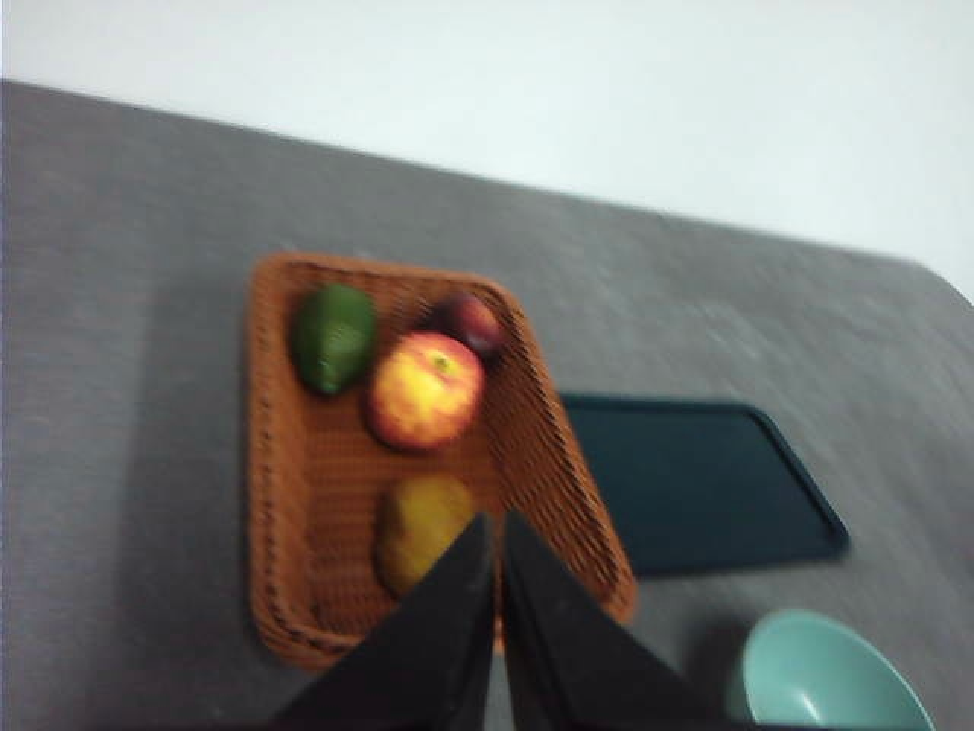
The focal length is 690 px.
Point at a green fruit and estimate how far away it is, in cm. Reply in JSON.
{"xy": [332, 335], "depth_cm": 43.5}
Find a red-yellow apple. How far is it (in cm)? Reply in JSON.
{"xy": [428, 384], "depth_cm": 41.0}
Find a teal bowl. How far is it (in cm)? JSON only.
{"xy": [807, 670], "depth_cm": 42.3}
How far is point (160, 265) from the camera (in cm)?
51.4
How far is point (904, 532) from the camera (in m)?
0.598
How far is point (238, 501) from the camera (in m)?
0.396
